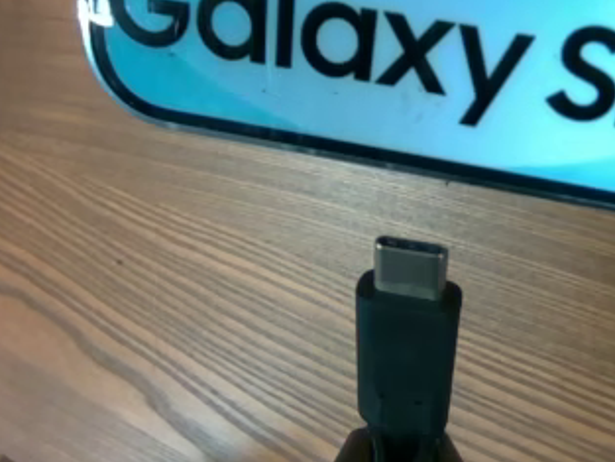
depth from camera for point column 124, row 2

Around 6.7 centimeters.

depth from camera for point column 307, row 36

Around 6.2 centimeters.

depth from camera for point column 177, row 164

Around 47.0 centimeters.

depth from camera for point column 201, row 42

Around 6.6 centimeters.

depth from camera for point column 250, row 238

Around 42.7 centimeters.

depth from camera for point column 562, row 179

Around 6.0 centimeters.

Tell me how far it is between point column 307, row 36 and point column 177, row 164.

Around 41.8 centimeters.

